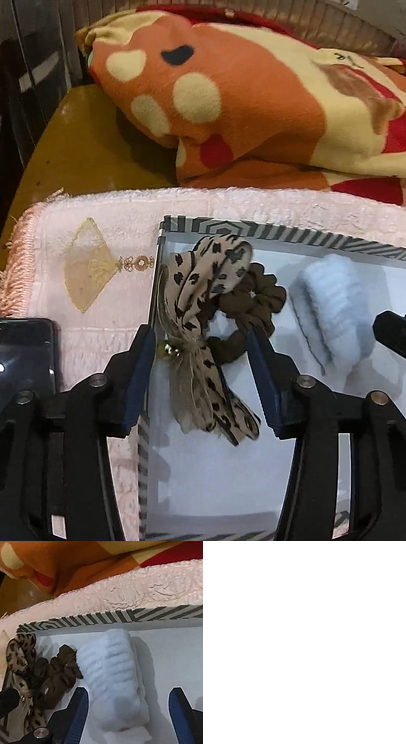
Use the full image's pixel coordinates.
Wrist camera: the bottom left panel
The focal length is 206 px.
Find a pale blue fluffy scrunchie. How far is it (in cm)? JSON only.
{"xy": [113, 671], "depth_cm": 15.6}
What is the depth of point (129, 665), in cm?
15.7
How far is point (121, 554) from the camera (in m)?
0.213
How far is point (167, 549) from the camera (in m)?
0.196
